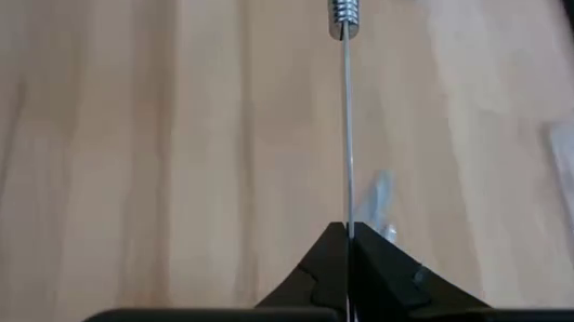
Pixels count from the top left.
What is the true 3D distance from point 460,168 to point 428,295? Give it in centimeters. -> Around 26.8 cm.
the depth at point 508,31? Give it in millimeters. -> About 400 mm from the camera.
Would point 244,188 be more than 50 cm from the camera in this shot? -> no
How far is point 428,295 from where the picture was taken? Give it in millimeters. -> Somewhere near 59 mm.
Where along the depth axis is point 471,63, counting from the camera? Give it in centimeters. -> About 34.9 cm.
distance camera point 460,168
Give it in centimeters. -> I'd say 29.4 cm.
